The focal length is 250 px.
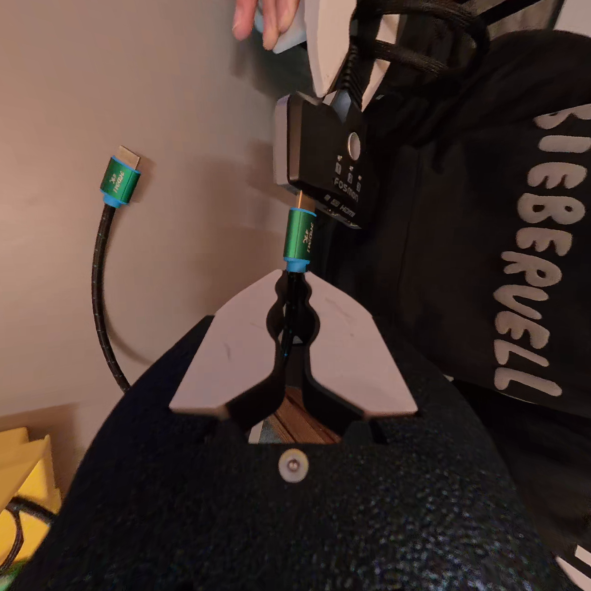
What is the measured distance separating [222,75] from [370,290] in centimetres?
30.6

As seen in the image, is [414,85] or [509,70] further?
[509,70]

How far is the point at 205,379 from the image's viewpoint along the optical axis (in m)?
0.07

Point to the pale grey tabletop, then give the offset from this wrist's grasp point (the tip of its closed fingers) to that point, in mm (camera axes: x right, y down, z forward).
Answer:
(96,80), offset (-144, -145, 36)

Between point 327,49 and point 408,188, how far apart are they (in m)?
0.23

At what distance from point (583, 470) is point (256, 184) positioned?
1.480ft

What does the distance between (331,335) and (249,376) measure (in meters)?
0.03

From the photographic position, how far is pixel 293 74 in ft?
0.83

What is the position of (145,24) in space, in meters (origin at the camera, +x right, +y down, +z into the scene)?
(-0.112, -0.202, 0.184)

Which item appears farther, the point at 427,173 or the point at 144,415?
the point at 427,173

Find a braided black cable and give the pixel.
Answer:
(120,179)

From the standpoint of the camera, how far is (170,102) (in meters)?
0.21

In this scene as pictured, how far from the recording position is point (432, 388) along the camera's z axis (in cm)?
6.8

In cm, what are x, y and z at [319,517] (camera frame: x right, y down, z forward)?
(0.4, 3.8, 4.2)

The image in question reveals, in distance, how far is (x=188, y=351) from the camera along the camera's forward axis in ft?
0.26

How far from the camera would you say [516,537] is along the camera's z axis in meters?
0.04

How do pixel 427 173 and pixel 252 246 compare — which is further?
pixel 427 173

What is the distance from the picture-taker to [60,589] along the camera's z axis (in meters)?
0.04

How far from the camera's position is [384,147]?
360mm
